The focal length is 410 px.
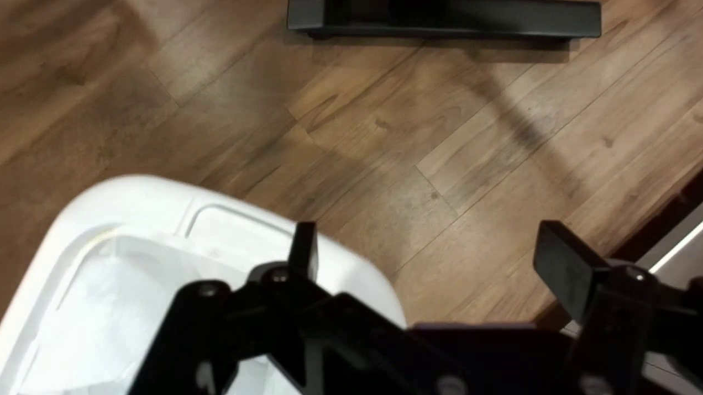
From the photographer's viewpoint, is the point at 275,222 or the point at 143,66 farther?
the point at 143,66

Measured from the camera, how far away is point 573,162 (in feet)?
2.94

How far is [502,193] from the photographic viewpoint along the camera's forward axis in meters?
0.90

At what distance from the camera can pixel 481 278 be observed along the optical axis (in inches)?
34.51

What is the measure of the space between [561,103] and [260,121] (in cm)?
68.5

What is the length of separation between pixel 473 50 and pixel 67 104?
953 millimetres

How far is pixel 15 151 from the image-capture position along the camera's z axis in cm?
94.6

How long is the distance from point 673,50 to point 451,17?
0.51 metres

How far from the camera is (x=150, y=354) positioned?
8.6 cm

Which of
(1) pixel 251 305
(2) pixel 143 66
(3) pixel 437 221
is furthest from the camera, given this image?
(2) pixel 143 66

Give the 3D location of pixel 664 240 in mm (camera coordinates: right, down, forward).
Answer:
(564, 77, 729)

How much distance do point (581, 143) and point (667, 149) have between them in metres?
0.18

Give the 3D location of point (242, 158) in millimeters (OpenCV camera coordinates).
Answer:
(-249, -88, 926)

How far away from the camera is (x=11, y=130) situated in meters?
0.95

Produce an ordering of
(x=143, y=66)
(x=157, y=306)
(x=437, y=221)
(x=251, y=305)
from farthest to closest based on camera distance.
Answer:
(x=143, y=66) > (x=437, y=221) > (x=157, y=306) > (x=251, y=305)

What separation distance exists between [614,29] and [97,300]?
1104 millimetres

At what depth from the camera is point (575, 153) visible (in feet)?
2.95

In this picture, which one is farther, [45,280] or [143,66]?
[143,66]

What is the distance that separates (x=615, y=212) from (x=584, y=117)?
0.22 m

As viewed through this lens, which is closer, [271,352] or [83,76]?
[271,352]

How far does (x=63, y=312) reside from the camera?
1.042ft

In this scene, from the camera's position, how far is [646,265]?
699mm

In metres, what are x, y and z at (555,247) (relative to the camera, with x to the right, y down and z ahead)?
(0.074, 0.018, 0.147)
